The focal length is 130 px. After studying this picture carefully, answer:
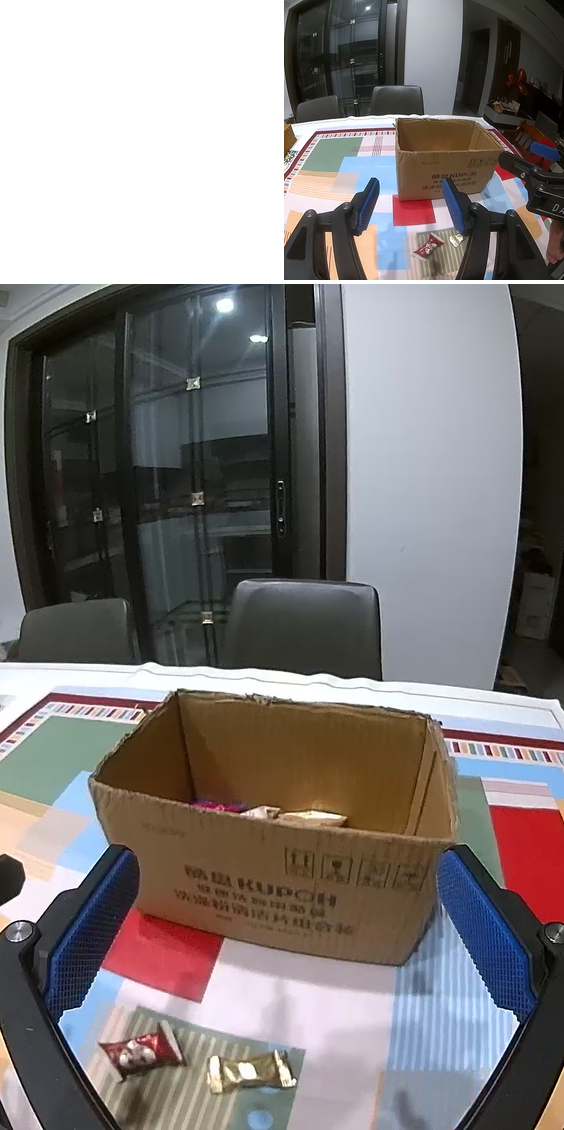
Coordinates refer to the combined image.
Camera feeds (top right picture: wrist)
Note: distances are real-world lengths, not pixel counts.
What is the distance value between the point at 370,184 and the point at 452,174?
0.622 feet

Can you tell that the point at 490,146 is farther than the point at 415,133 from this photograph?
No

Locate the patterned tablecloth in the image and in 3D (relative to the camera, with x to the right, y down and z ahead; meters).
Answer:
(330, 159), at (-0.322, 0.065, 0.372)

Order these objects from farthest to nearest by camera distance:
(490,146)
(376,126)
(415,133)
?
(376,126) > (415,133) > (490,146)

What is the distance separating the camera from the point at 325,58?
39.13 inches

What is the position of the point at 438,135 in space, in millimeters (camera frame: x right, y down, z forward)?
(41, -12, 372)

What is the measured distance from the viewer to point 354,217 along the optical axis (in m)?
0.063

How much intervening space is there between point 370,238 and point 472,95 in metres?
3.356

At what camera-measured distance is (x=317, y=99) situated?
63.7cm

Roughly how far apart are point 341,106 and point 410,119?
4.929 ft

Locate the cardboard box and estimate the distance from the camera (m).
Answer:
[446,163], 0.237 m

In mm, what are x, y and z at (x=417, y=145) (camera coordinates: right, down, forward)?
(-19, 14, 376)

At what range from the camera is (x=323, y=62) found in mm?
1023

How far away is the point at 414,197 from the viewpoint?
0.927 feet

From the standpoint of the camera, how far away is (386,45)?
1.098 meters

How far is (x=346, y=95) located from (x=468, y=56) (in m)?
3.094

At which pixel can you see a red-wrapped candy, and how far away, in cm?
(428, 246), 19.2 cm

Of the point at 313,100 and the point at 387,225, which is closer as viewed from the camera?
the point at 387,225

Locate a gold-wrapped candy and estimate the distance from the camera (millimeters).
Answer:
(456, 239), 220 millimeters

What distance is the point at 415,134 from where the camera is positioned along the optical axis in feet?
1.174

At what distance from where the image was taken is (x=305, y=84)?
1.099 metres
